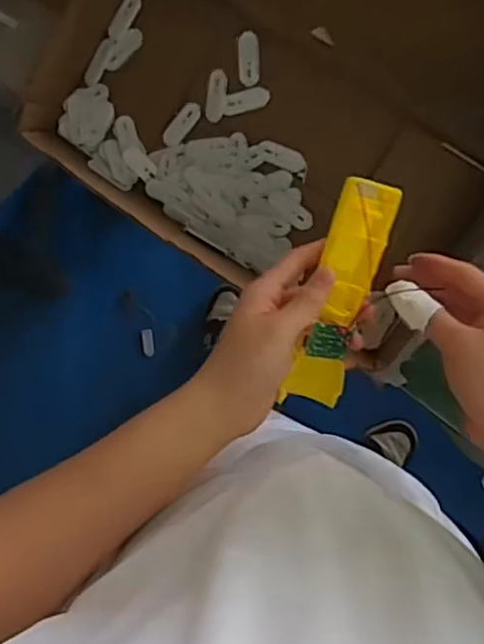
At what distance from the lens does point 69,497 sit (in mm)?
377

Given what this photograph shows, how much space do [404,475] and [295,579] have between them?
247mm

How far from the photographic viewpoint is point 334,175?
2.092ft

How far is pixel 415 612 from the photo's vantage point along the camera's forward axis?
32.1 cm

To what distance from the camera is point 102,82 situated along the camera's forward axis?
65.4 centimetres

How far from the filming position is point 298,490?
0.39m

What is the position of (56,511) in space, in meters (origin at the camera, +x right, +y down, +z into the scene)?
(-0.108, 0.110, 0.374)

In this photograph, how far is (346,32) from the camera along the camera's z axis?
0.64 meters

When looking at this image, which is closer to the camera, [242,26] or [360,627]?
[360,627]

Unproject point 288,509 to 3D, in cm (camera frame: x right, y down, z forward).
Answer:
(2.5, 10.4, 36.7)

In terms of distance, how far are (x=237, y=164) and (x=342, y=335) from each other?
10.41 inches

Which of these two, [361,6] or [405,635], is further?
[361,6]

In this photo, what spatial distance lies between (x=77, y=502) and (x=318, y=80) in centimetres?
44.8

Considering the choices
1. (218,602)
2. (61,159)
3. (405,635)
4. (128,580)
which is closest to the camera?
(218,602)

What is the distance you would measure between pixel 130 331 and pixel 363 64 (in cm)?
96.4

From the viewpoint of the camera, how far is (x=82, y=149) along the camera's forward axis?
0.66 m

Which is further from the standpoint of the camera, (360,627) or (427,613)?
(427,613)

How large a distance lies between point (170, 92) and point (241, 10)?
104 millimetres

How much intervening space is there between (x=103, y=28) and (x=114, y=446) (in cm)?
45.6

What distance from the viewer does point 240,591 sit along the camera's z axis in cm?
28.2

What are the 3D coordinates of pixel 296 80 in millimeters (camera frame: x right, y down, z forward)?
(53, -233, 622)

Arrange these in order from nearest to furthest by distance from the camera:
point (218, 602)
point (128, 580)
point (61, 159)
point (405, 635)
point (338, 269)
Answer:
point (218, 602) < point (405, 635) < point (128, 580) < point (338, 269) < point (61, 159)

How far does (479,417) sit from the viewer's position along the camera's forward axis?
1.386ft
